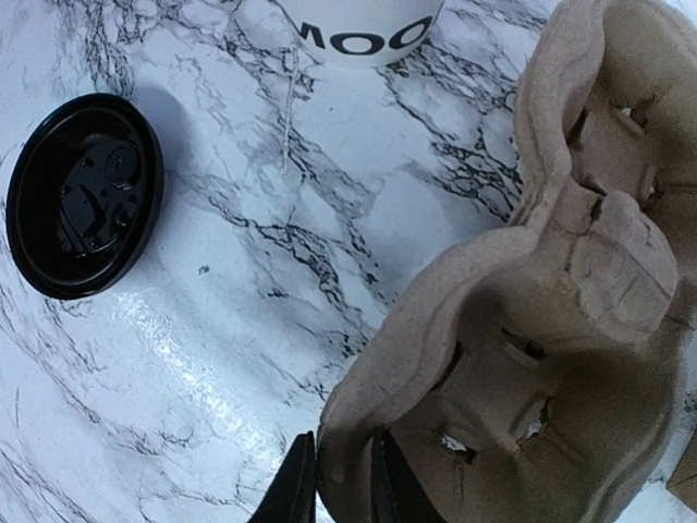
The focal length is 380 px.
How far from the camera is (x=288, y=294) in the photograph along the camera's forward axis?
0.143m

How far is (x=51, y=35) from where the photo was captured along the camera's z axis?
15.8cm

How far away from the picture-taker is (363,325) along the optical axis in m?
0.141

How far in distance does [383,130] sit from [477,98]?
0.043m

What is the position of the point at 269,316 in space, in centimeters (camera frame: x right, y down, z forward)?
(-2.7, 2.2, 14.3)

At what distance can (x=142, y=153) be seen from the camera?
0.426ft

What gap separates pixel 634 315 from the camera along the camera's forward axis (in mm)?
76

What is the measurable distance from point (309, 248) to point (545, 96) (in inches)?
3.82

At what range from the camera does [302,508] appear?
64 millimetres

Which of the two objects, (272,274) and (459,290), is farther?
(272,274)

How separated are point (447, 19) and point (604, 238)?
0.402ft

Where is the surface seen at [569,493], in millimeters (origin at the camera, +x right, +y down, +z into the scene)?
(74, 75, 89)

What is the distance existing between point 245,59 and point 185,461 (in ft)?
0.598

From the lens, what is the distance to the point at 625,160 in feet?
0.380

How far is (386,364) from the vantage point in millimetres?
85
